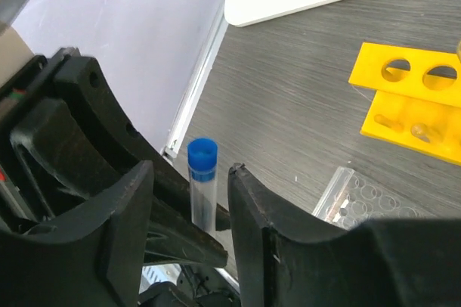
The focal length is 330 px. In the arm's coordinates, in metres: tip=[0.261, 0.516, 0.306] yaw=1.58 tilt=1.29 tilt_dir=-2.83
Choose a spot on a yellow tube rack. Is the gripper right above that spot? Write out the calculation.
Yellow tube rack: at (428, 116)
Going straight down, the gripper lands at: (380, 200)
Gap right in the image ≈ 0.059 m
Gap up in the image ≈ 0.077 m
Image right, in the arm's axes = (cos(yaw), sin(yaw)) = (cos(1.58), sin(1.58)) = (-0.009, 1.000)
Image up, in the arm's axes = (-sin(yaw), cos(yaw)) = (-1.000, -0.009)
Move = gap right * image right + gap up * image up = 0.059 * (-0.009, 1.000) + 0.077 * (-1.000, -0.009) = (-0.078, 0.058) m
New position = tip + move = (0.261, 0.516) + (-0.078, 0.058) = (0.183, 0.574) m
Distance to move = sqrt((-0.078)^2 + 0.058^2) = 0.097 m
Lined up (within 0.02 m)? 0.097 >= 0.02, so no
